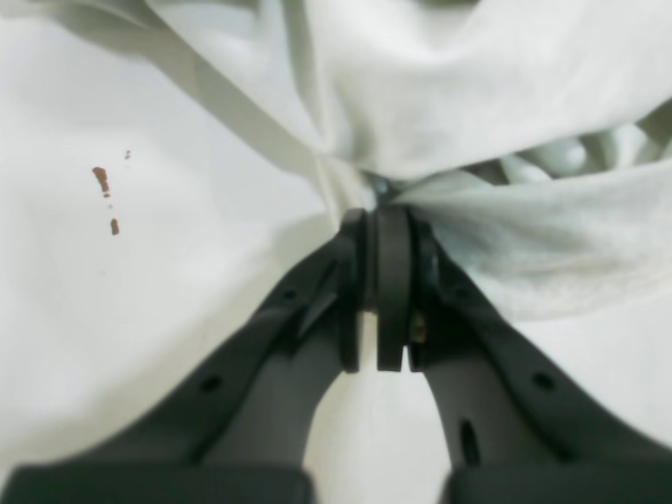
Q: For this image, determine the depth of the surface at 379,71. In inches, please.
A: about 4.1 in
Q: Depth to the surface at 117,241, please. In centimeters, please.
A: about 13.1 cm
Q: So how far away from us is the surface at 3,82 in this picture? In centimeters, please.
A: about 13.1 cm
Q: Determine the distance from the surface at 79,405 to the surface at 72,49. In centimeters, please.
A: about 11.4 cm
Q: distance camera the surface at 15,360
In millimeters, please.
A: about 132 mm
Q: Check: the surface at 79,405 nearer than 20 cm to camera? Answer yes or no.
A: yes
